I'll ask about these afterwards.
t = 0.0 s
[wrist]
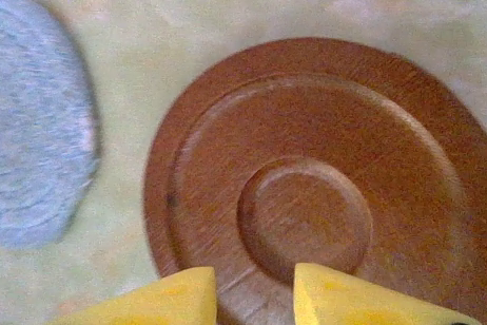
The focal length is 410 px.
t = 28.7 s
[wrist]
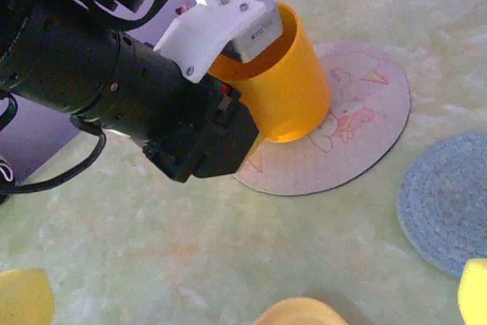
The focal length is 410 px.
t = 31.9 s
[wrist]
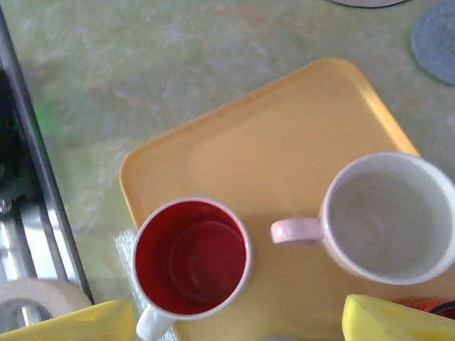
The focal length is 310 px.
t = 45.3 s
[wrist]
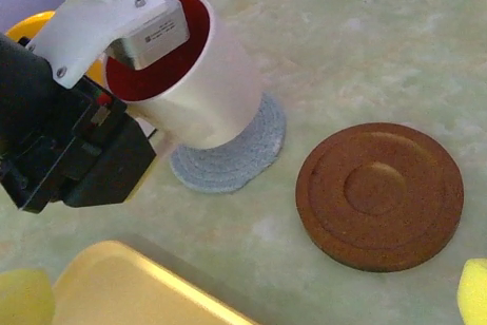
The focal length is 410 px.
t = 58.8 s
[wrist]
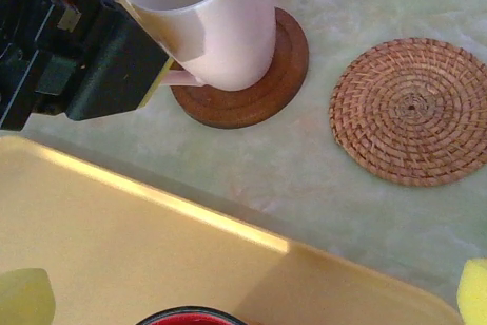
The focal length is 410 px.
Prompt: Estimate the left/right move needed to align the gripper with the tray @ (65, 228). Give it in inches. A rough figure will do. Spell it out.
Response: five inches to the left

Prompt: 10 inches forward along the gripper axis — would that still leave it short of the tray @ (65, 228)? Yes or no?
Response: no

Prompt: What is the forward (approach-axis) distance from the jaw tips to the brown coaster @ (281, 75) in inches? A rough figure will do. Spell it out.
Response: eight inches

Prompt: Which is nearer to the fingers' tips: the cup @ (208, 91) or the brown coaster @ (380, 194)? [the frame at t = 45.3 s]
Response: the cup

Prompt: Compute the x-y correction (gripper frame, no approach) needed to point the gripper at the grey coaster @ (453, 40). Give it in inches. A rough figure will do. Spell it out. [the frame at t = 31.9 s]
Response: nine inches to the right, then three inches up

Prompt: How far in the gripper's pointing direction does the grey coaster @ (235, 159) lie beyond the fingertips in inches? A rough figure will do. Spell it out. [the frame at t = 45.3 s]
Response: nine inches

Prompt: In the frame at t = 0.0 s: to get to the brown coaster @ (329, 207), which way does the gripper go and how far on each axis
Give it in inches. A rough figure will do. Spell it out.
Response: one inch to the right, then zero inches up, then one inch forward

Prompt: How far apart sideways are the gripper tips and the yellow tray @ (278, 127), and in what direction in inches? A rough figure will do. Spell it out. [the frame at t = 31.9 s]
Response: two inches to the right

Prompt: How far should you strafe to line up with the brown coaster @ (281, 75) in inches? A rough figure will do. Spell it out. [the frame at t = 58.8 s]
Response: one inch to the right

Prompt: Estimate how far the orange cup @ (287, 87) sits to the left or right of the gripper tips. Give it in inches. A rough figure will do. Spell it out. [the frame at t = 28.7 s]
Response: one inch to the right

